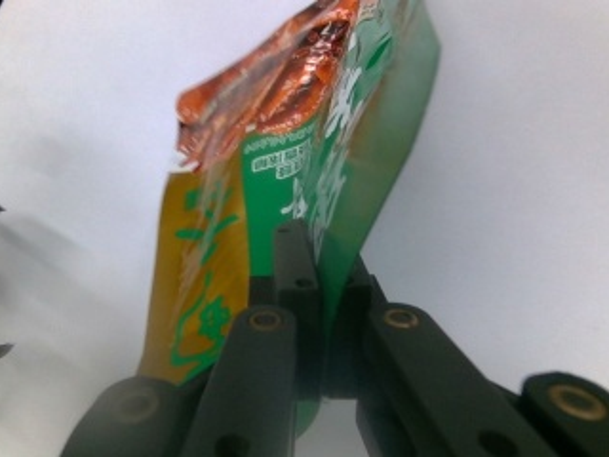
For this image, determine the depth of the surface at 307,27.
22.7 cm.
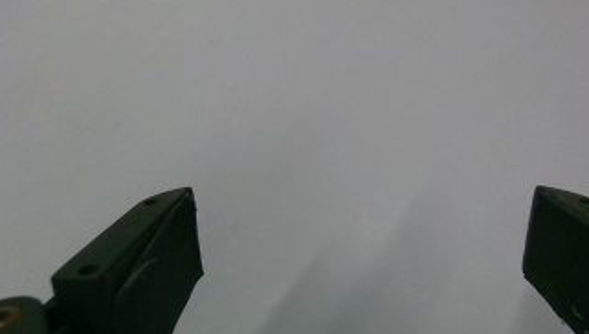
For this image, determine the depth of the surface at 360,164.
17.0 cm.
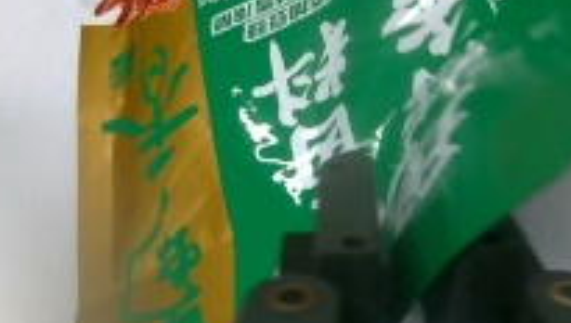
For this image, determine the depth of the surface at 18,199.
22.3 cm.
